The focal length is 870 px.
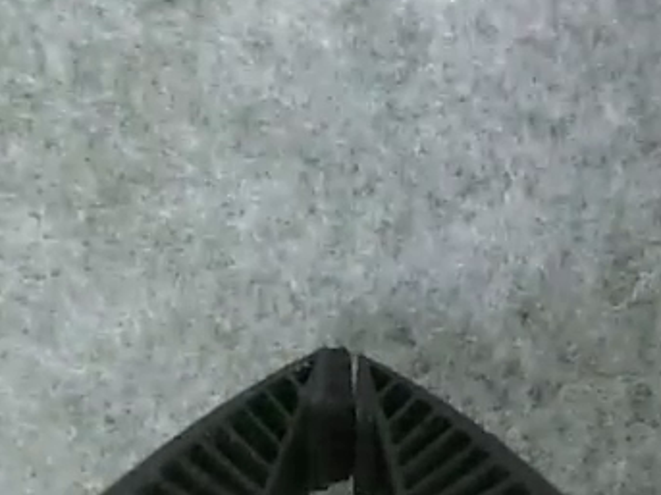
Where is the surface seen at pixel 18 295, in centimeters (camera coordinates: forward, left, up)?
(13.7, 4.7, -0.7)

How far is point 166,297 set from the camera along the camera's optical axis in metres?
0.138

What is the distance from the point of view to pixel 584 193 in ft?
0.463

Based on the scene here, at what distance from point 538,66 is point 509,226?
28mm

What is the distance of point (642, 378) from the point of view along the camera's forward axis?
0.138m

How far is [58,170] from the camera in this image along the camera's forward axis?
13.9 centimetres

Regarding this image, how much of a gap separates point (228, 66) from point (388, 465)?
0.229 ft

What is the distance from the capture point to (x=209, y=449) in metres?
0.107

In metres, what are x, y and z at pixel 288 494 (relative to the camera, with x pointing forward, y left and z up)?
(0.110, 0.005, -0.031)

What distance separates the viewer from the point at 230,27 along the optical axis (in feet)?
0.467

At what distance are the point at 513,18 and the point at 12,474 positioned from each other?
0.106 m

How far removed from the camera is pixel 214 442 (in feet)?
0.362

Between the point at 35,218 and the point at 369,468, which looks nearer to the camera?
the point at 369,468

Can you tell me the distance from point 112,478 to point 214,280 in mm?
33

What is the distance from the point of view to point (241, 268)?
0.138 meters

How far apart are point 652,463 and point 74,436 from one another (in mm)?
90

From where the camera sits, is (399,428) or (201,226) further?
(201,226)

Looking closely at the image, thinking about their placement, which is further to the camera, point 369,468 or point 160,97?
point 160,97

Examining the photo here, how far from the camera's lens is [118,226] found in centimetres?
13.9

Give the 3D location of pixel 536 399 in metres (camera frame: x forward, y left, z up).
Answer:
(0.137, -0.033, -0.024)

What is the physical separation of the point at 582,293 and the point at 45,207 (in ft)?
0.283
